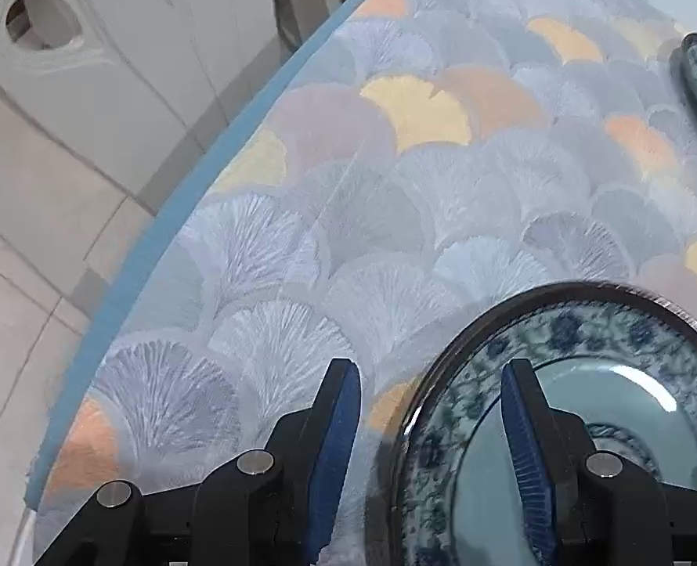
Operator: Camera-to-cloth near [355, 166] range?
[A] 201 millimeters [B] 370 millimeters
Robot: [A] 201 millimeters
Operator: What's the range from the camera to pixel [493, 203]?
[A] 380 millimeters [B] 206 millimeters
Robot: [B] 206 millimeters
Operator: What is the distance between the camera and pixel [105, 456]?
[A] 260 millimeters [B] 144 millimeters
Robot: [B] 144 millimeters
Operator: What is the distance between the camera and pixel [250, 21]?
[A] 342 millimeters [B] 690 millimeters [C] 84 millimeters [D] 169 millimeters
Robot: [A] 342 millimeters
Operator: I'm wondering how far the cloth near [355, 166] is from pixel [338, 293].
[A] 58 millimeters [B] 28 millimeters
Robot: [A] 58 millimeters
